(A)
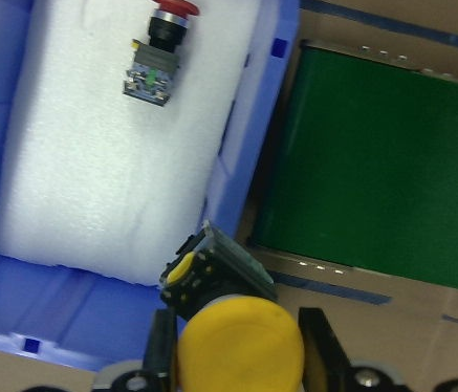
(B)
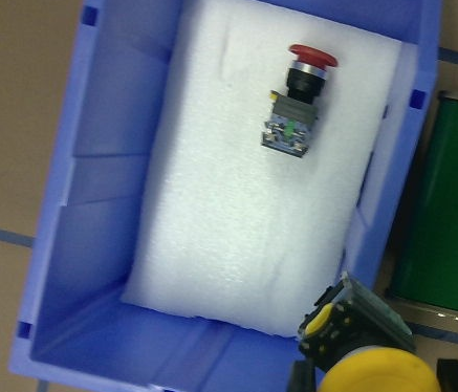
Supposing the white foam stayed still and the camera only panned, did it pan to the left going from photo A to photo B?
yes
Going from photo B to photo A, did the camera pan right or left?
right
